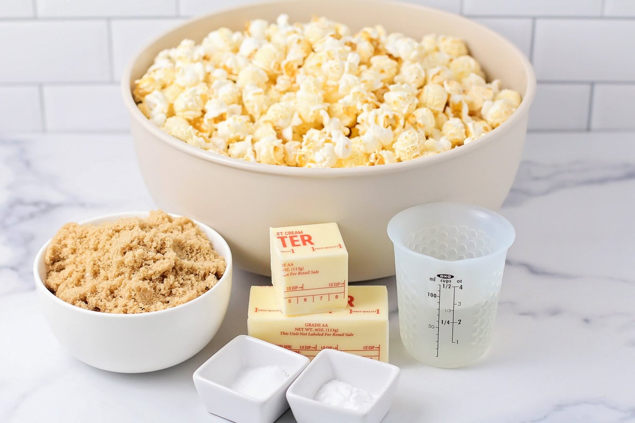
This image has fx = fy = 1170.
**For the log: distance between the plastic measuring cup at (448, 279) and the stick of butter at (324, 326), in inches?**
3.1 in.

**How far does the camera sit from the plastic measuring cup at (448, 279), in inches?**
26.4 in.

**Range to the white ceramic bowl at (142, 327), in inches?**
26.0 in.

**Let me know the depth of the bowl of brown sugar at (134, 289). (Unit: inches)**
26.3 in.

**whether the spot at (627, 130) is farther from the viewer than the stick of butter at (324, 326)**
Yes.

